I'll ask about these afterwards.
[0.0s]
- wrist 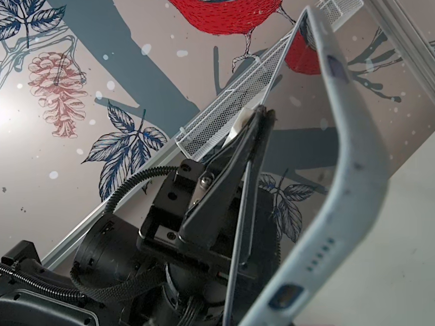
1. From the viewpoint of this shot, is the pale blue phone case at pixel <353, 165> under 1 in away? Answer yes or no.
no
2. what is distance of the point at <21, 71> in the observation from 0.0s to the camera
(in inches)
26.1 in, roughly.
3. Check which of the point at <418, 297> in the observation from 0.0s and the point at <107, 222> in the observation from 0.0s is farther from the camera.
It would be the point at <418, 297> in the observation from 0.0s.
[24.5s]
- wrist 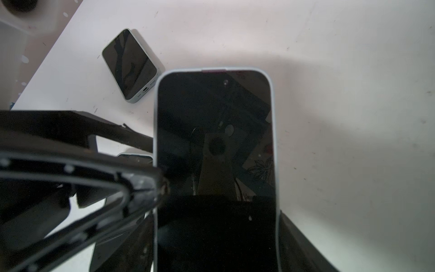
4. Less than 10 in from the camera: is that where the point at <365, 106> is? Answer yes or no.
yes
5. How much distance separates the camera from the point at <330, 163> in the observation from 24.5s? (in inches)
The camera is 6.1 in from the point at <330, 163> in the observation from 24.5s.
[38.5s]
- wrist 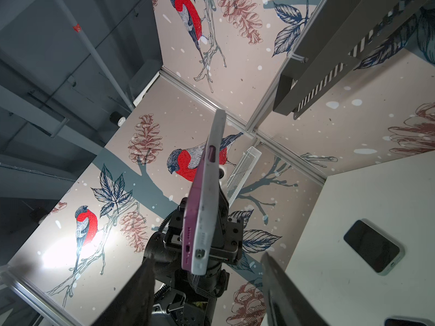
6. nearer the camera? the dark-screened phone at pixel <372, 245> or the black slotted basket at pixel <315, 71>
The black slotted basket, I think.
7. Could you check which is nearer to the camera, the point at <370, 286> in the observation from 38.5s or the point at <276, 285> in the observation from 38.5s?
Pretty sure it's the point at <276, 285> in the observation from 38.5s.
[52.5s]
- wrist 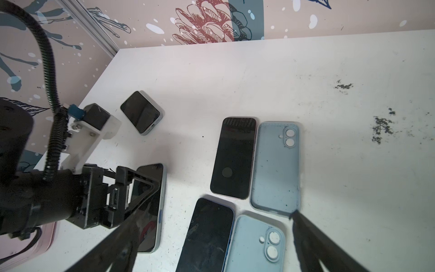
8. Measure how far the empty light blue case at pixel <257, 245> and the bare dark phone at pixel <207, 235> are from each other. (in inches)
I get 3.0 in.
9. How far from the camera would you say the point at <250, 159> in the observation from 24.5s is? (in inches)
Maybe 3.7 in.
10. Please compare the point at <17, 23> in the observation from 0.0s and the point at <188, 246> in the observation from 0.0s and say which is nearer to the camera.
It looks like the point at <188, 246> in the observation from 0.0s is nearer.
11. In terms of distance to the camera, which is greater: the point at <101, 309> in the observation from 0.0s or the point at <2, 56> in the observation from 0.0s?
The point at <2, 56> in the observation from 0.0s is more distant.
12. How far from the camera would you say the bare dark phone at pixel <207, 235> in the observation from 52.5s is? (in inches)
It's roughly 9.7 in from the lens.
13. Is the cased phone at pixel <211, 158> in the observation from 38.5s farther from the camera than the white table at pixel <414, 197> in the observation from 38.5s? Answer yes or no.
no
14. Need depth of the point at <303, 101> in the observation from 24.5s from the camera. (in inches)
Estimated at 7.1 in.
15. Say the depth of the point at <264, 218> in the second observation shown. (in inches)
Looks like 3.5 in.
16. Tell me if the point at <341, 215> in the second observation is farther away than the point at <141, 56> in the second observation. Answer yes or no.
no
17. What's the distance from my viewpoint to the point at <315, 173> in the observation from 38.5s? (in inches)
Roughly 35.1 in.
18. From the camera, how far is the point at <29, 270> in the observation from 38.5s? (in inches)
It's about 27.4 in away.
